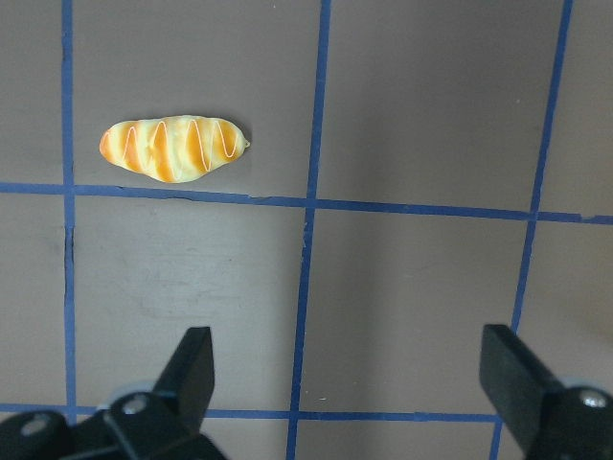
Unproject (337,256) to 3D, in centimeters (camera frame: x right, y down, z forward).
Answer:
(2.4, 2.9, 47.2)

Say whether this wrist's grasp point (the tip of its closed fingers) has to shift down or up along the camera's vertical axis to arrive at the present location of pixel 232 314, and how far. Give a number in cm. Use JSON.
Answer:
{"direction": "down", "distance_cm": 5.3}

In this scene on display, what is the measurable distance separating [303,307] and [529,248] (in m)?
0.25

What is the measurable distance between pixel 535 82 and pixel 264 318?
37.0cm

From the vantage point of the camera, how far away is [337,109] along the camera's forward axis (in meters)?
0.45

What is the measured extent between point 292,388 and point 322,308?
0.323 feet

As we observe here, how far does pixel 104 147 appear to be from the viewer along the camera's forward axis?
1.392 ft

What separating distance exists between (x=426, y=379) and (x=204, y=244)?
0.29m

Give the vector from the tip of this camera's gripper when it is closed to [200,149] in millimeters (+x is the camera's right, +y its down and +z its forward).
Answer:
(-116, -111, 252)

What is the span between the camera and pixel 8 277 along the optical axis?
1.501ft

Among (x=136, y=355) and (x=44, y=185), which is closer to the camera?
(x=44, y=185)

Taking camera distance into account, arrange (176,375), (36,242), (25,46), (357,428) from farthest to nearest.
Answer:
(357,428) > (36,242) > (25,46) > (176,375)

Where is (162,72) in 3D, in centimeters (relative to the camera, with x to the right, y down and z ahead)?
(-14.7, -15.0, 43.1)

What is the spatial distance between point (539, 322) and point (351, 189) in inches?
10.21

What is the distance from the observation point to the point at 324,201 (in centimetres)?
46.1

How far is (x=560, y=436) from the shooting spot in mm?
83

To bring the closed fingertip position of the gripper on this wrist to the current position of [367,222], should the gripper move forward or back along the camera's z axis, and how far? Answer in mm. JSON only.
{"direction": "forward", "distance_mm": 308}

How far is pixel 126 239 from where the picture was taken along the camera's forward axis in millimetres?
457

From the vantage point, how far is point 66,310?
1.532ft

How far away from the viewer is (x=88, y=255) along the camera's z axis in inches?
18.03

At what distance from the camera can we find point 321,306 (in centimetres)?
48.1

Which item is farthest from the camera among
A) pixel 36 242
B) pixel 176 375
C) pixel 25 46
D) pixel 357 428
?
pixel 357 428

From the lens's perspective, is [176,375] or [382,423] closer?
[176,375]

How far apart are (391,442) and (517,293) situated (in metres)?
0.22

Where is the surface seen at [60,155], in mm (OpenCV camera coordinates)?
(-249, -72, 439)

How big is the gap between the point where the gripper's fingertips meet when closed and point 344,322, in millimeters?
333
